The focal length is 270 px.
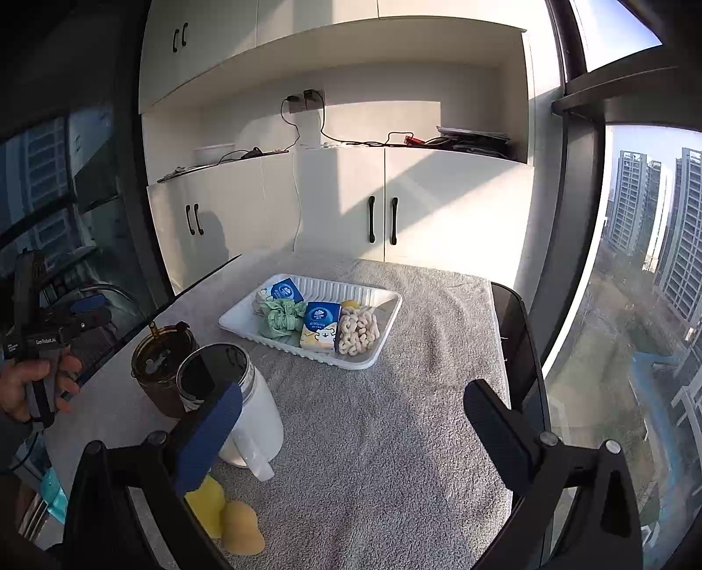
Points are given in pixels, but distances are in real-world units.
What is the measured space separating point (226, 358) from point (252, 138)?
127.6cm

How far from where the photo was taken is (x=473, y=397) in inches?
3.82

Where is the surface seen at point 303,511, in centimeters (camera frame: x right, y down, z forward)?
(-4.7, 20.1, 20.3)

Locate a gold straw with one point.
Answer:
[154, 331]

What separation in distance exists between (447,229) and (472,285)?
0.586 feet

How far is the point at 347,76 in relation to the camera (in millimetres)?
811

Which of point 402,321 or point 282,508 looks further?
point 402,321

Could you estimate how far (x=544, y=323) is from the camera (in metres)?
0.611

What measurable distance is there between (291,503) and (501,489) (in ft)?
0.710

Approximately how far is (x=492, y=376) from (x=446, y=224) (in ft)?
1.447

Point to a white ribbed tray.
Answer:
(237,322)

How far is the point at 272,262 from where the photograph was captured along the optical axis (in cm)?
69.4

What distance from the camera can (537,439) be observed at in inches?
2.45

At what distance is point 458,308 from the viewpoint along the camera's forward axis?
48.4 centimetres

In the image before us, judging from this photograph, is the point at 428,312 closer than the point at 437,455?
No

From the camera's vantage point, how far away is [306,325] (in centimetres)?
39.5

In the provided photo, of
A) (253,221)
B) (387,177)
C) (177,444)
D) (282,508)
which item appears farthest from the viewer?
(253,221)

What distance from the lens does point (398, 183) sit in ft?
2.082

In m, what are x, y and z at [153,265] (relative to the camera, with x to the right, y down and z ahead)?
(-1.070, -0.213, 1.151)

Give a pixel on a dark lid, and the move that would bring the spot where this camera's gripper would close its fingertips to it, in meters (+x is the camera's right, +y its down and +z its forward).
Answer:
(210, 371), offset (-0.125, 0.022, 0.079)
